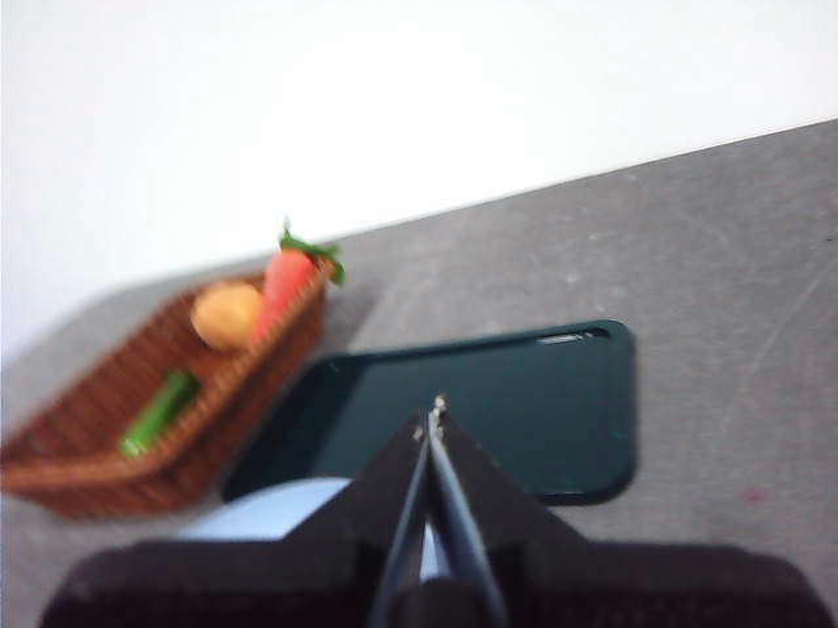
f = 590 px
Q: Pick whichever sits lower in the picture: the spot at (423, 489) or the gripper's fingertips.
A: The spot at (423, 489)
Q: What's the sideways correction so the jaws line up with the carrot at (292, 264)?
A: Left 13 cm
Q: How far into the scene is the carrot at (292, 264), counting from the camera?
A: 55 cm
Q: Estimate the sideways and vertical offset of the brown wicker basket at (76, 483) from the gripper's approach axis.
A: Left 21 cm / down 16 cm
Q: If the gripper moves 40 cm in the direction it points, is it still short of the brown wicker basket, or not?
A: No
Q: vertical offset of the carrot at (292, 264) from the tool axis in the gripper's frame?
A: Down 9 cm
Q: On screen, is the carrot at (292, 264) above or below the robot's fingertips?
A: Above
